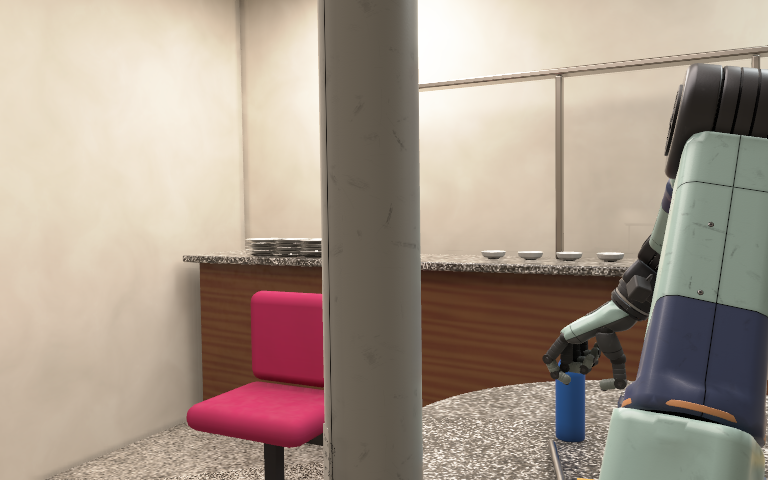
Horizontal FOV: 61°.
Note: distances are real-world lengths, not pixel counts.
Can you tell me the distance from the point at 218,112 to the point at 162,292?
3.890 feet

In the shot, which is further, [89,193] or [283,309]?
[89,193]

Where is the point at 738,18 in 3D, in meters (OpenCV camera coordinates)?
(1.621, -1.013, 2.964)

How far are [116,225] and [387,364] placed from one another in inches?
132.16

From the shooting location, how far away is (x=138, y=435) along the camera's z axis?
11.526 ft

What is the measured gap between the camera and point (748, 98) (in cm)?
50.8

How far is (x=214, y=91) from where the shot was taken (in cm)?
402.4

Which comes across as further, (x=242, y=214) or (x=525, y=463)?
(x=242, y=214)

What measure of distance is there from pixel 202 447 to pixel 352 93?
343.2 cm

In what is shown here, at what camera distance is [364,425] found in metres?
0.319

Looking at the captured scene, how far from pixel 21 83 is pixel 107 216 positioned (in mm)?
745

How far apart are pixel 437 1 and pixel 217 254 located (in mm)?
1894

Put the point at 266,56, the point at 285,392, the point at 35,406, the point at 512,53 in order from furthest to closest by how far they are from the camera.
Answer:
the point at 266,56
the point at 512,53
the point at 35,406
the point at 285,392

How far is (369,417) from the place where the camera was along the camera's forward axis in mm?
319

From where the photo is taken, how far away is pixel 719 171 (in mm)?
498

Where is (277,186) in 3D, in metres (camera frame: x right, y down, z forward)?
(-0.684, -0.344, 4.162)

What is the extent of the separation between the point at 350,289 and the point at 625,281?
2.264 ft

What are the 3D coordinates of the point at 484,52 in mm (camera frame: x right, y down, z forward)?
(544, -1015, 3507)

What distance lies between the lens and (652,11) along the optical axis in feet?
10.248

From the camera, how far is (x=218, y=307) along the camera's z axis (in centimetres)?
369.3

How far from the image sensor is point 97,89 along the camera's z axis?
3258 mm

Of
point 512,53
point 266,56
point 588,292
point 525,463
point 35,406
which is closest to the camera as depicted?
point 525,463

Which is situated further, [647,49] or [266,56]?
[266,56]
